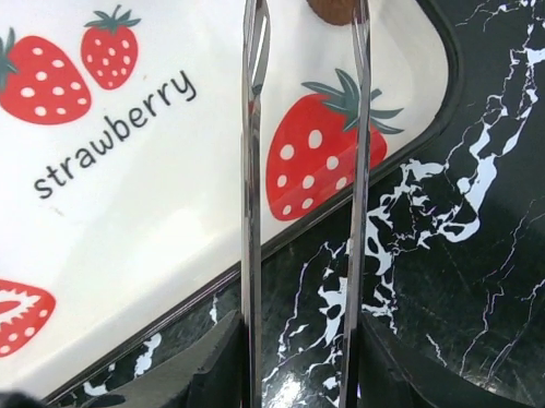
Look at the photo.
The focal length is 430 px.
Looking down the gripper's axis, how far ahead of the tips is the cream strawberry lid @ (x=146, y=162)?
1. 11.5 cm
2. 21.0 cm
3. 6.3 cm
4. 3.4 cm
1
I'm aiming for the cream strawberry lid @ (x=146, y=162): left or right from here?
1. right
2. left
2
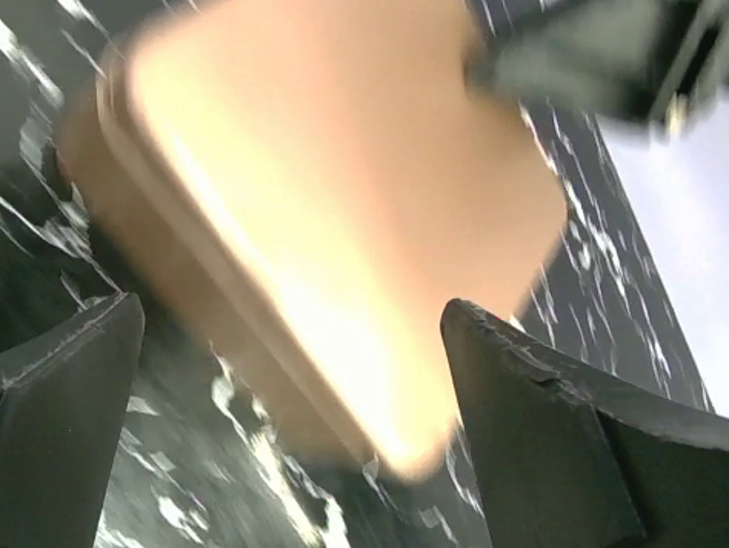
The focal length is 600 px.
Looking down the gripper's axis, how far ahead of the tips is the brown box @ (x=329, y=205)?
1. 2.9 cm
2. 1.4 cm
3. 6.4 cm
3
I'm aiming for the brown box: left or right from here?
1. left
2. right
2
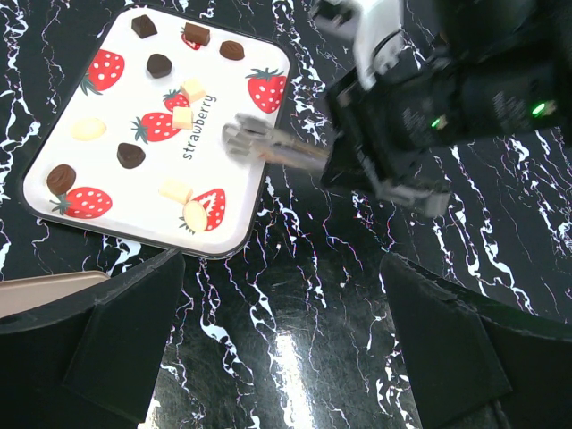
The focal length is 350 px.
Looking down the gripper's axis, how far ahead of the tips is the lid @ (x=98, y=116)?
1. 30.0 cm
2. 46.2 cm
1
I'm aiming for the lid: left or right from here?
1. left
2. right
1
